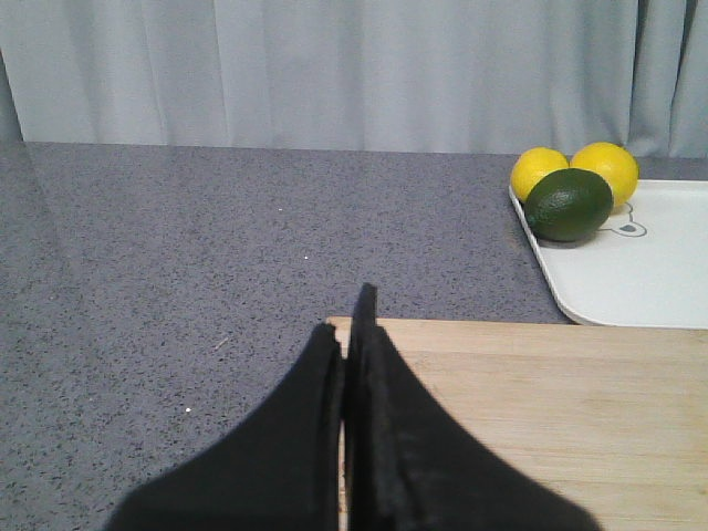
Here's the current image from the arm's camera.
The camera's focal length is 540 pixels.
What is the distance between the camera and point 397,416?
3.1 inches.

Point to any board, then give the depth in inches. Don't guess: give "none" if it isn't shown.
530,408, 12.8 inches

